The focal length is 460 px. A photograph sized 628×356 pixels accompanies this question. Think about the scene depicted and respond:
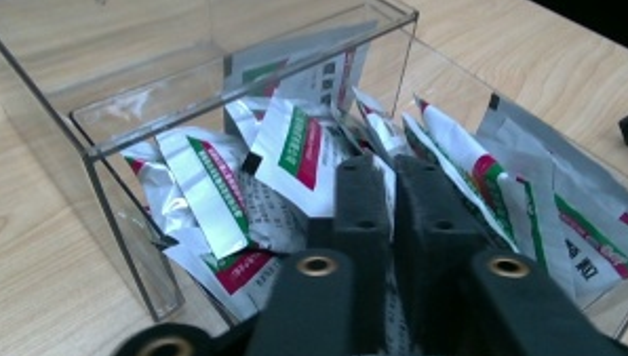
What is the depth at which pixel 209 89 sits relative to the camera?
0.601 ft

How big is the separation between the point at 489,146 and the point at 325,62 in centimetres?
7.4

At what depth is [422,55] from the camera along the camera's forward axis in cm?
20.7

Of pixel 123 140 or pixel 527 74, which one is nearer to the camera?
pixel 123 140

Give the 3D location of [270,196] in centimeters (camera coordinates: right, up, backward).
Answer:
(-1.5, -0.6, -16.1)

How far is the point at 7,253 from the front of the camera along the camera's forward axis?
0.776 ft

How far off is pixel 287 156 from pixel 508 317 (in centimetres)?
10.6

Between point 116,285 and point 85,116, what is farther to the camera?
point 116,285

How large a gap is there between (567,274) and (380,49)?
120 mm

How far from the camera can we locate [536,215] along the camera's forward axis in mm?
157

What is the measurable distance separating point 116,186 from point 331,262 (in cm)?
9.4

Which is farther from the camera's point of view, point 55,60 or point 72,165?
point 55,60

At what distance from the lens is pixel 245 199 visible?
15.5 centimetres

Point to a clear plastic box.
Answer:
(51, 51)

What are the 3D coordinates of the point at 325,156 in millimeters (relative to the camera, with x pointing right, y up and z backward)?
(5, 8, -172)

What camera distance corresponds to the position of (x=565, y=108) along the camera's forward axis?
1.163 ft

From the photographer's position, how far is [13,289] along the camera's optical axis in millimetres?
225

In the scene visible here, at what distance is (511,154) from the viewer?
161 mm
